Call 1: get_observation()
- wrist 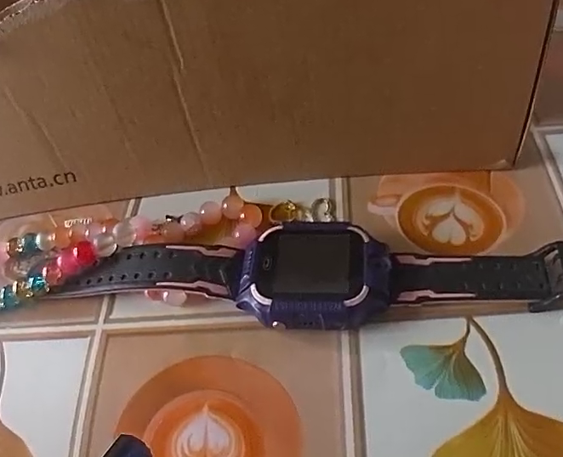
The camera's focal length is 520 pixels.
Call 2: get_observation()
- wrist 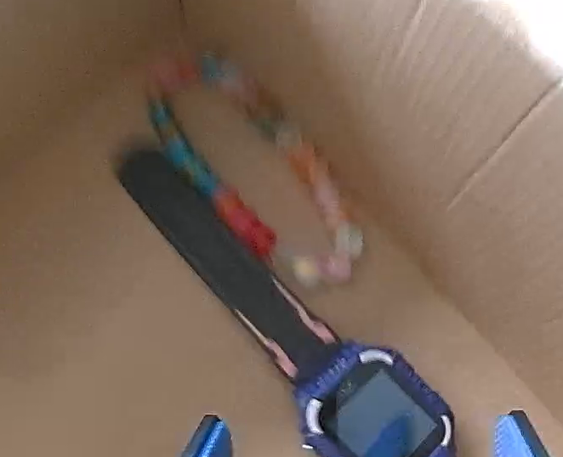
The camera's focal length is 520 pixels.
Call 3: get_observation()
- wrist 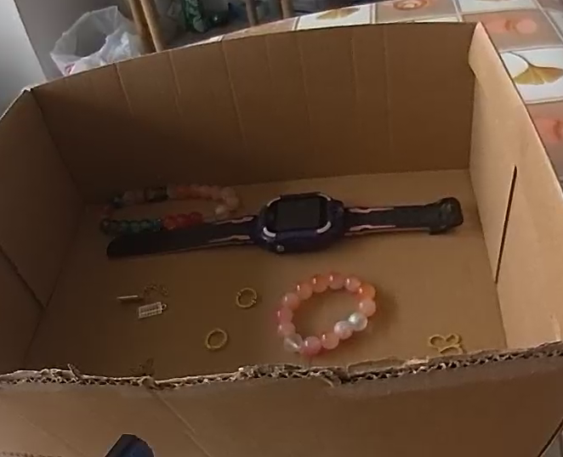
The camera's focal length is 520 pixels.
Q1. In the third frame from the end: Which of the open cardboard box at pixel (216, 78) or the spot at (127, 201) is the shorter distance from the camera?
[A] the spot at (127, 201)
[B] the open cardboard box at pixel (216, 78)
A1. [B] the open cardboard box at pixel (216, 78)

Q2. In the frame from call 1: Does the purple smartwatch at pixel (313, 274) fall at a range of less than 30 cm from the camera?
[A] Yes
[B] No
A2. [A] Yes

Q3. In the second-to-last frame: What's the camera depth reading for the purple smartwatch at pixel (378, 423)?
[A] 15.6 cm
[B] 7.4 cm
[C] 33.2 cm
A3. [A] 15.6 cm

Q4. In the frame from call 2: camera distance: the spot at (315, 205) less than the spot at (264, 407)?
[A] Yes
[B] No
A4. [B] No

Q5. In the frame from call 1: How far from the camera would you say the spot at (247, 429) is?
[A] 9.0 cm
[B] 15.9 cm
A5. [B] 15.9 cm

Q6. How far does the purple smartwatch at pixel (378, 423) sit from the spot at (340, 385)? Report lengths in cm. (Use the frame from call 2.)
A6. 1.8 cm.

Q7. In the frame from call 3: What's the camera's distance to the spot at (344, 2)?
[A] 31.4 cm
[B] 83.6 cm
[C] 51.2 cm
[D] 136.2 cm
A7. [D] 136.2 cm

